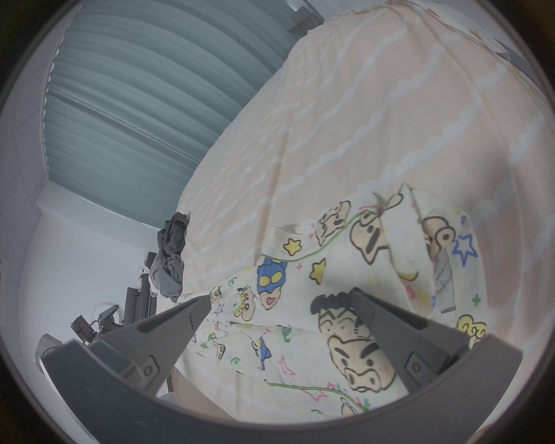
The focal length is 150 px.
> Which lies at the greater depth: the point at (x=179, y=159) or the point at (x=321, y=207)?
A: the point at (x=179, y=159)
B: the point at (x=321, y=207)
A
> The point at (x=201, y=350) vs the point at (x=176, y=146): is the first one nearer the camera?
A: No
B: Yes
B
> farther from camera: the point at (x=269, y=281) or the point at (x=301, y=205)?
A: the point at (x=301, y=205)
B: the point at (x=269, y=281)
A
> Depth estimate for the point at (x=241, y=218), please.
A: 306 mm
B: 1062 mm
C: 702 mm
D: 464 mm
A
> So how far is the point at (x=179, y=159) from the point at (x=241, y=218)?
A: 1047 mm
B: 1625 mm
B
